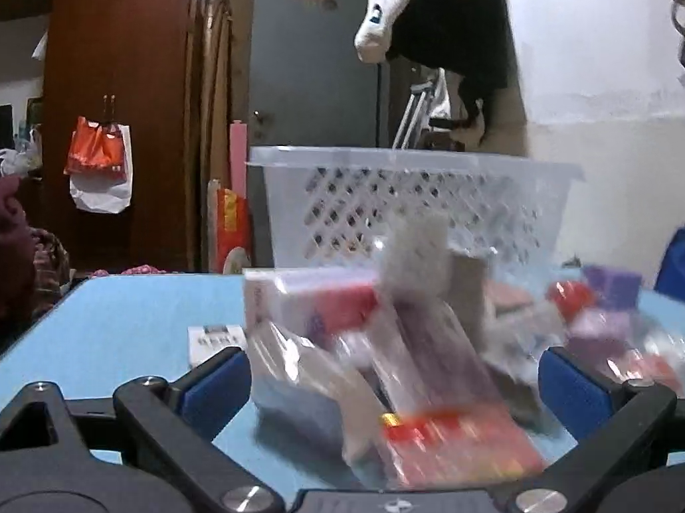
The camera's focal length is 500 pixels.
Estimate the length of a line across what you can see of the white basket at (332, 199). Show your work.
Real size ≈ 24.9 cm
Edge pixels: (268, 206), (563, 213)
Size in the image = √((563 − 268)² + (213 − 206)²) = 295 px
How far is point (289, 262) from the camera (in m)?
0.395
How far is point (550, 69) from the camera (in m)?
1.253
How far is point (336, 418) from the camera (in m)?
0.191
